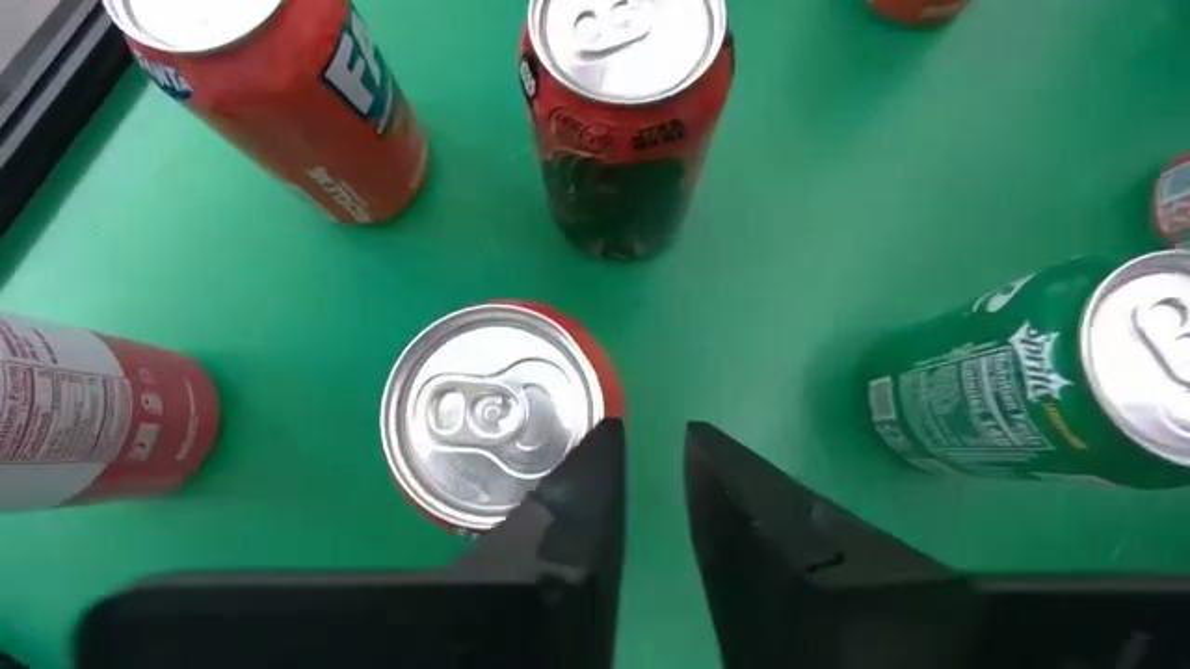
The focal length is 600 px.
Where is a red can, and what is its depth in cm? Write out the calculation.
Position in the image: (495, 413)
Edges: (399, 483), (573, 324)
Span in the image = √((573 - 399)² + (483 - 324)²) = 236 px
Physical span ≈ 5.7 cm
Depth = focal length · physical span / span in the image = 600 · 5.7 / 236 = 14.5 cm
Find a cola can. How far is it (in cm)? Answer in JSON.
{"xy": [623, 112], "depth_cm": 16.8}
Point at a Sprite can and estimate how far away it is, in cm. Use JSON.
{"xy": [1060, 389], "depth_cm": 15.8}
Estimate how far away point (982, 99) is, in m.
0.29
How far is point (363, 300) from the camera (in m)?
0.28
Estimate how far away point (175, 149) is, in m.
0.29
